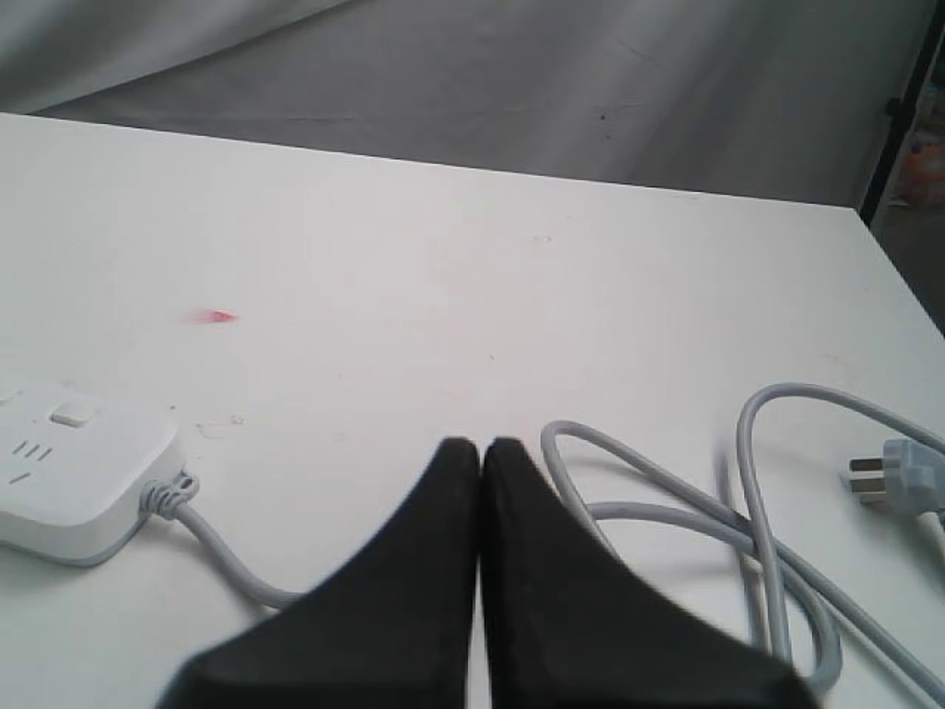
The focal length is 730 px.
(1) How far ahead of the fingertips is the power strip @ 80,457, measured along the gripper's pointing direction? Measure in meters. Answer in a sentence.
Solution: Depth-wise, along the approach, the power strip @ 80,457 lies in front of the fingers by 0.173 m.
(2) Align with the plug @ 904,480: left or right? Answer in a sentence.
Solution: Aligning the TCP with the plug @ 904,480 requires a shift to the right.
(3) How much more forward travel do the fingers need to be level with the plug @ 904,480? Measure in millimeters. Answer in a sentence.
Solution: Along where the gripper points, the separation between its tips and the plug @ 904,480 is 197 mm.
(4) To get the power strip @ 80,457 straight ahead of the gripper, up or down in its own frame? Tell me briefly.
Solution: The gripper should go down.
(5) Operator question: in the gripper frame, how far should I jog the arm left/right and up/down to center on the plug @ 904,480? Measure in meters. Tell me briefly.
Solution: Shift 0.206 m right and 0.118 m down.
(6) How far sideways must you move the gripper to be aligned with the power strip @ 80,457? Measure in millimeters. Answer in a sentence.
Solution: The lateral shift required before the jaws line up with the power strip @ 80,457 is 165 mm left.
